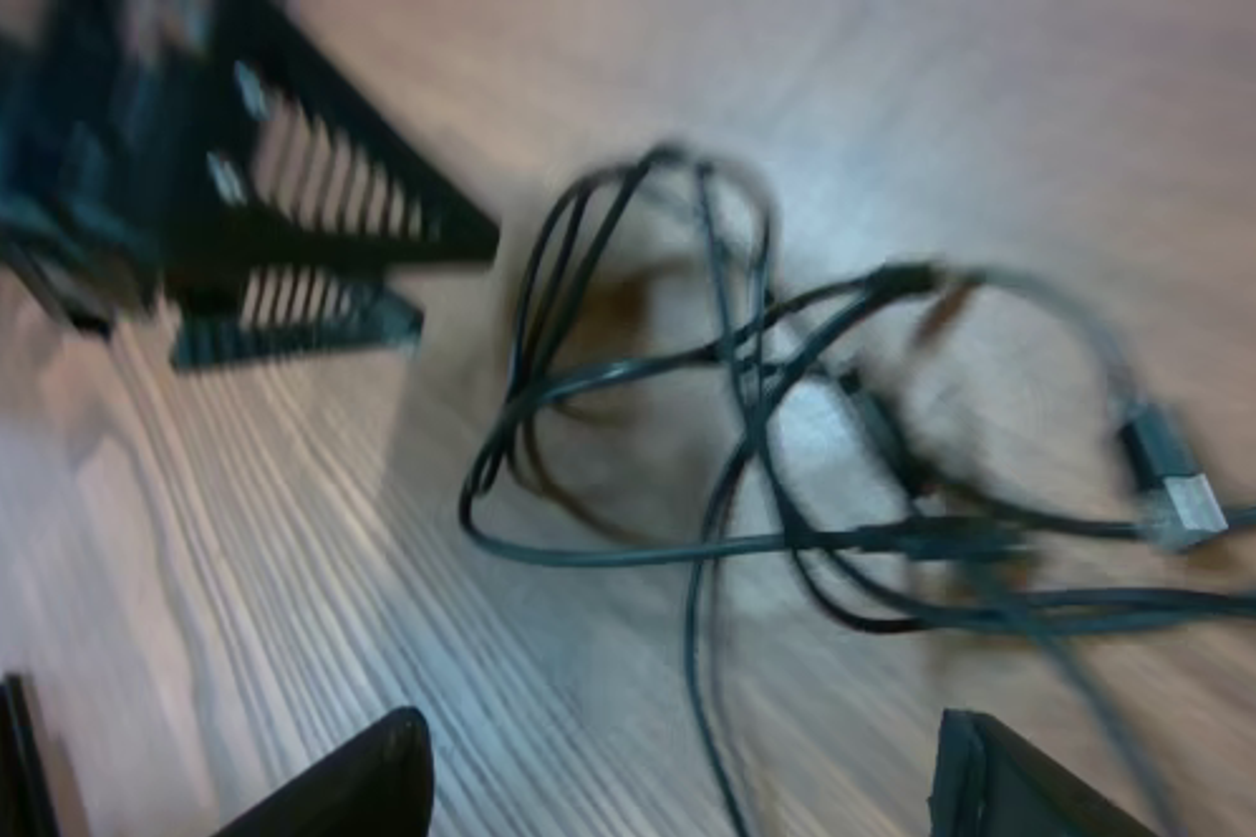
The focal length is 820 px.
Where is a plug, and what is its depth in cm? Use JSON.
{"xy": [1184, 515], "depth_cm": 16.5}
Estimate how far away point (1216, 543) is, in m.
0.167
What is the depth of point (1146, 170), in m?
0.196
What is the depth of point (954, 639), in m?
0.188
